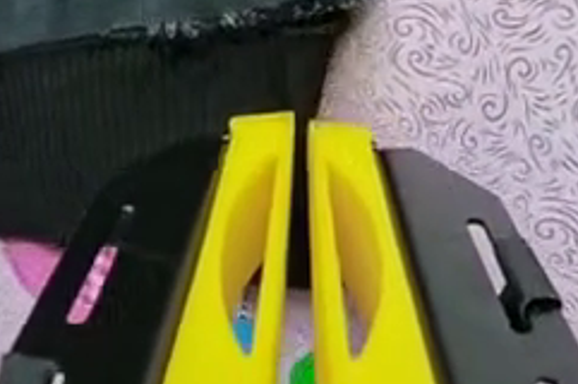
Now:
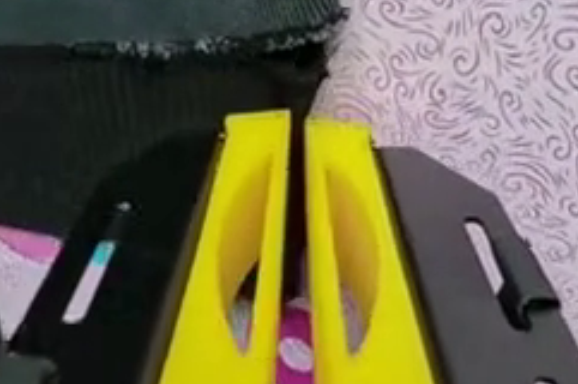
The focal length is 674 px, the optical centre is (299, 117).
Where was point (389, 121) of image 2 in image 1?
out of view
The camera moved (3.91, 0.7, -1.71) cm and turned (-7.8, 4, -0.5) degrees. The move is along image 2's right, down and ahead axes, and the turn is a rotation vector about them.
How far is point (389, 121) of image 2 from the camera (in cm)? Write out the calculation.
In image 1: out of view, so can't triangulate
Depth by eye ~ 18.3 cm
